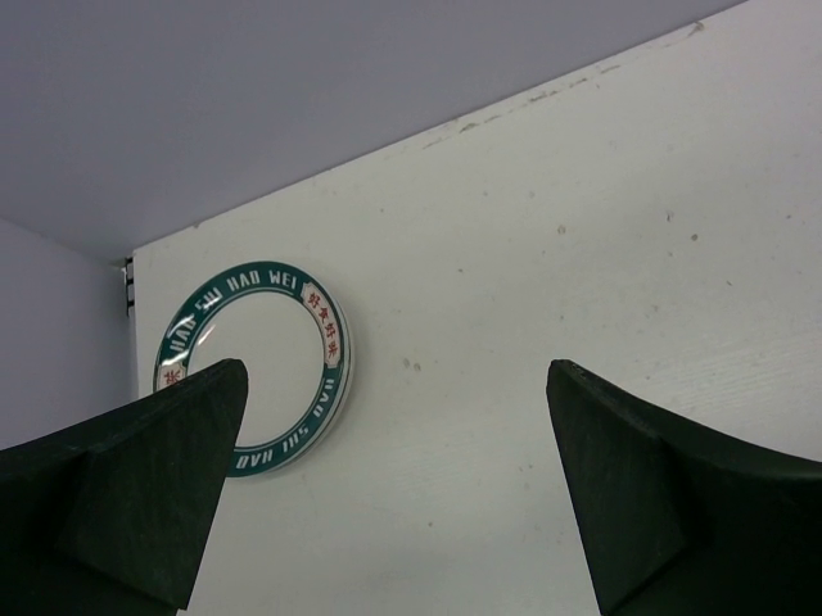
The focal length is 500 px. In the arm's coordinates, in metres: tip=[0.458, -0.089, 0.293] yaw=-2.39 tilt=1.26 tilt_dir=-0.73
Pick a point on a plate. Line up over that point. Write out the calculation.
Plate: at (263, 313)
Going straight down, the gripper lands at: (508, 452)
Error right in the image: about -0.228 m
Error up in the image: about 0.139 m
Image right, in the arm's axes = (cos(yaw), sin(yaw)) = (cos(-2.39), sin(-2.39)) = (-0.731, -0.683)
Image up, in the arm's axes = (-sin(yaw), cos(yaw)) = (0.683, -0.731)
Move = error right * image right + error up * image up = -0.228 * (-0.731, -0.683) + 0.139 * (0.683, -0.731) = (0.262, 0.054) m
Goal = tip + move = (0.458, -0.089) + (0.262, 0.054) = (0.720, -0.035) m
Distance to move = sqrt(0.262^2 + 0.054^2) = 0.268 m
Lined up already (within 0.02 m)? 0.268 >= 0.02, so no
